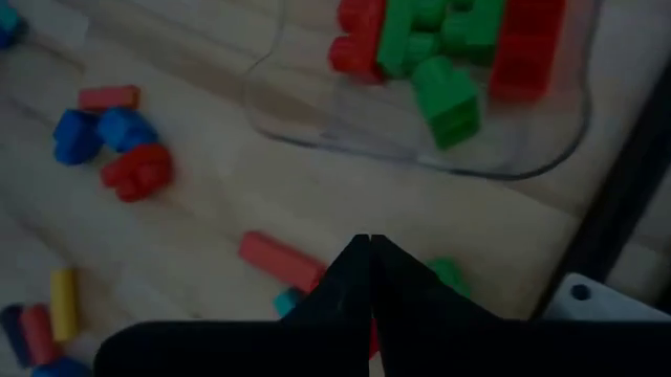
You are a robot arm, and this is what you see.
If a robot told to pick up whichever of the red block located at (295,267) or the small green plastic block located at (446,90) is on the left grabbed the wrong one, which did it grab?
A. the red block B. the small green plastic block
B. the small green plastic block
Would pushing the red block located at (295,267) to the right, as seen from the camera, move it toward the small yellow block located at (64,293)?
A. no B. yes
A. no
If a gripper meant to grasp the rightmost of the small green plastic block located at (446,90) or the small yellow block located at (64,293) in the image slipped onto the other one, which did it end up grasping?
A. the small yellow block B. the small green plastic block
A. the small yellow block
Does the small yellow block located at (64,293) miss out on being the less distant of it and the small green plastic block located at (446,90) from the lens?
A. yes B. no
A. yes
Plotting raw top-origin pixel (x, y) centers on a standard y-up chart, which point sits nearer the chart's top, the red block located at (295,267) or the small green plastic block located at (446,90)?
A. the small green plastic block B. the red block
B. the red block
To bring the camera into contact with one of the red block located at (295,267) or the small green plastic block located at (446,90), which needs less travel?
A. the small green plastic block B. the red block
A. the small green plastic block
